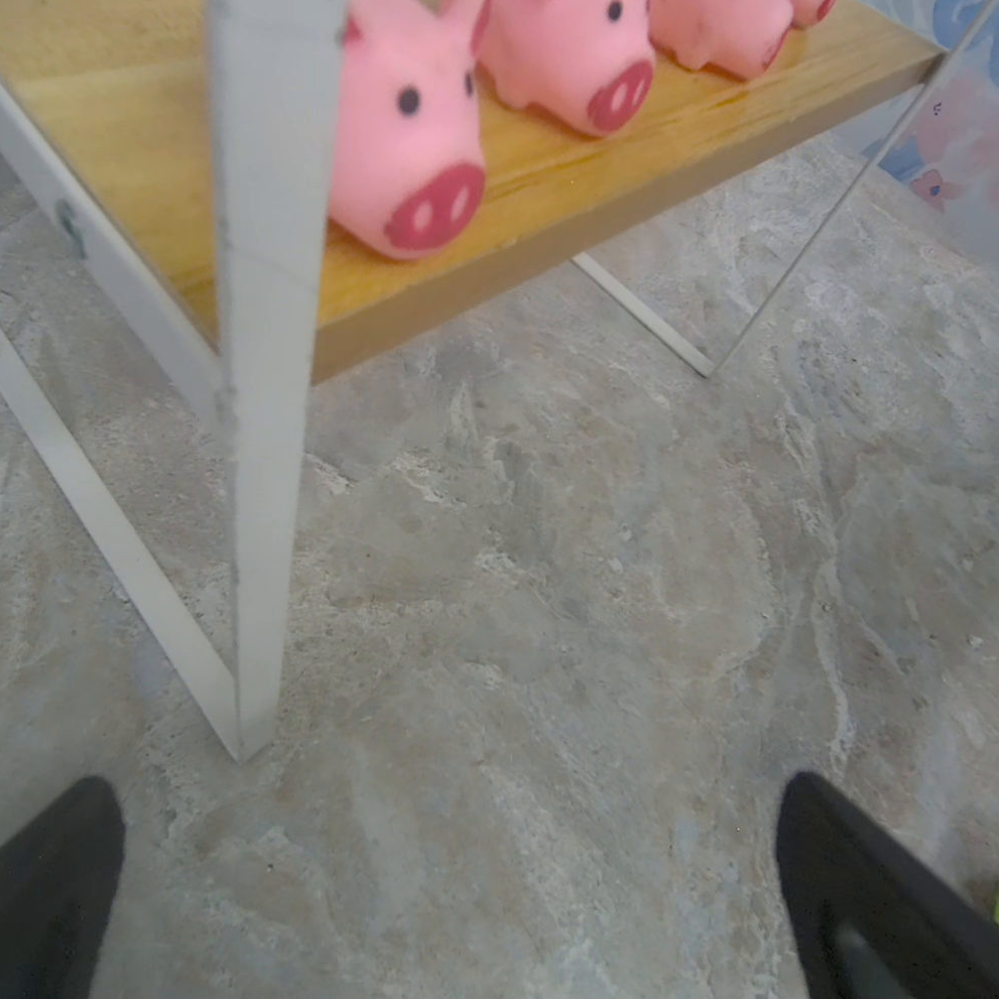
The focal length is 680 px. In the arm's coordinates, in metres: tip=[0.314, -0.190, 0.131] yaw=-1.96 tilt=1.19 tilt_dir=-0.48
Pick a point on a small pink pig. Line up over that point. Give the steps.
Small pink pig: at (570, 55)
Where the gripper would land: (345, 931)
Error right in the picture: about 0.010 m
Error up in the picture: about 0.101 m
Picture right, in the arm's axes = (cos(yaw), sin(yaw)) = (cos(-1.96), sin(-1.96)) = (-0.379, -0.925)
Picture up, in the arm's axes = (-sin(yaw), cos(yaw)) = (0.925, -0.379)
Move = error right * picture right + error up * picture up = 0.010 * (-0.379, -0.925) + 0.101 * (0.925, -0.379) = (0.090, -0.048) m
Goal = tip + move = (0.314, -0.190) + (0.090, -0.048) = (0.404, -0.238) m
Distance to move = sqrt(0.090^2 + (-0.048)^2) = 0.102 m
Lined up before moving (within 0.02 m)? 0.102 >= 0.02, so no
